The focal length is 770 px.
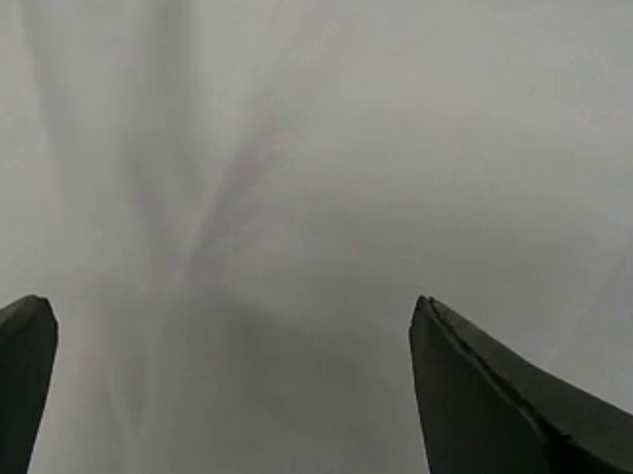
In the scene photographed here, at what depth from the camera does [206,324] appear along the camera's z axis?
0.240m

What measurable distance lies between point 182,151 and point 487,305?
10.5 cm

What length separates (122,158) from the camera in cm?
22.8

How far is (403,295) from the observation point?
9.47 inches

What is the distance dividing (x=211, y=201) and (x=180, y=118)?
27mm

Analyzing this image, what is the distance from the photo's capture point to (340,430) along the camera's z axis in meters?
0.252

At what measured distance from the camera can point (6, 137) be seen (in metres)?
0.226

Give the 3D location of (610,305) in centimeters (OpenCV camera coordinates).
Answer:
(9.0, 2.1, 24.1)

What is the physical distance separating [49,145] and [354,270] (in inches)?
3.95

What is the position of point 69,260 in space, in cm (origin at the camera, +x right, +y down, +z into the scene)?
(-7.7, 0.7, 23.4)

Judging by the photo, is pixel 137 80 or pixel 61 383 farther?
pixel 61 383

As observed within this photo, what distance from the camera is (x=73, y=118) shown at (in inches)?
8.83

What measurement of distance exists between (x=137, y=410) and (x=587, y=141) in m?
0.162

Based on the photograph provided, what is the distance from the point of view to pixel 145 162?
8.99 inches

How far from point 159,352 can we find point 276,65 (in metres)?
0.097

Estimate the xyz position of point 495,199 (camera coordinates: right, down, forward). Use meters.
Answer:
(0.053, -0.011, 0.234)

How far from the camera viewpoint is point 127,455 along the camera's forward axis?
249 mm

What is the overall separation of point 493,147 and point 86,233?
0.412ft

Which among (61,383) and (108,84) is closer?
(108,84)

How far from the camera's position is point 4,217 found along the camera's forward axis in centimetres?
23.1
